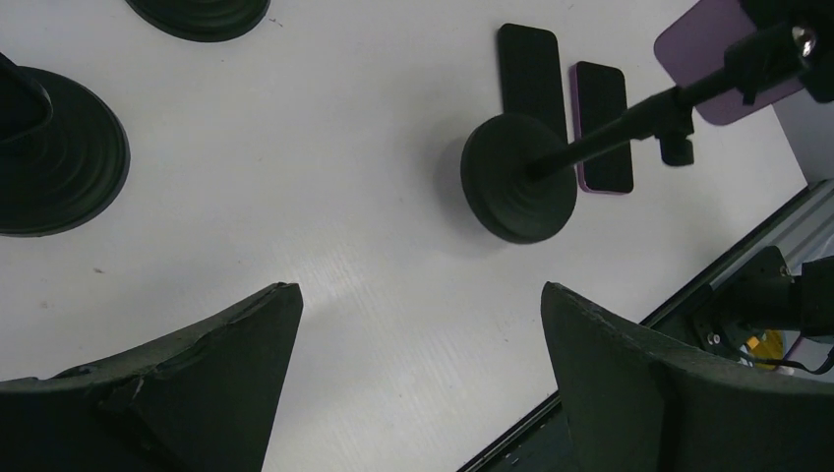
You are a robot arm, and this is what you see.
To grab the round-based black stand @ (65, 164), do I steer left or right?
Left.

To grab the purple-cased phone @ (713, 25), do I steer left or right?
Right.

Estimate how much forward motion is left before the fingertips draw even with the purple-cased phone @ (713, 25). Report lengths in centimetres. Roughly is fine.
Around 16 cm.

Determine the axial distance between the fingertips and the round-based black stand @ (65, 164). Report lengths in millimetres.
Around 138 mm.

